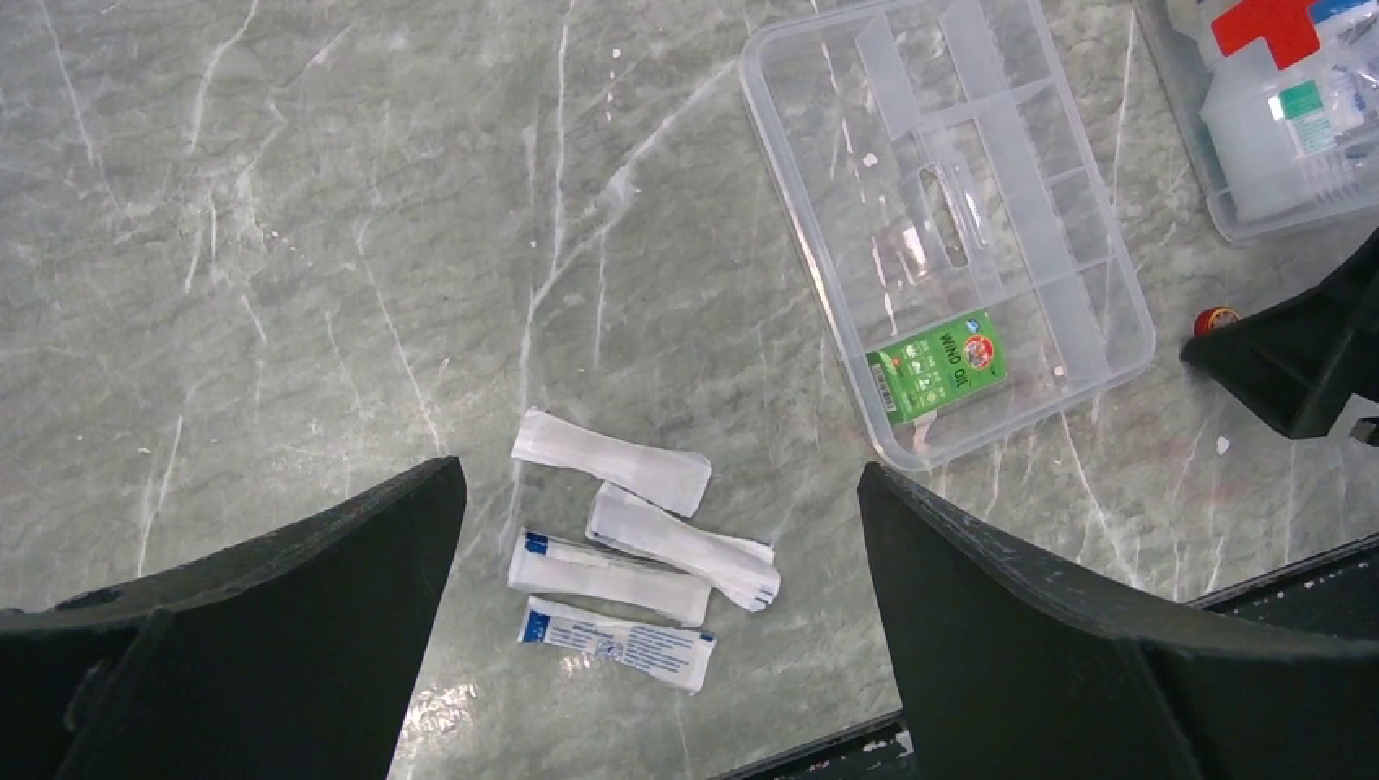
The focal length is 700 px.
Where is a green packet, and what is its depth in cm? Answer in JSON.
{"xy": [945, 364], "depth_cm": 31.5}
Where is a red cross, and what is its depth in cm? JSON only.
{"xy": [1285, 33], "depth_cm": 31.6}
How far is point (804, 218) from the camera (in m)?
0.328
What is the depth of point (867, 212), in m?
0.335
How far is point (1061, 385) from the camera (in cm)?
35.2
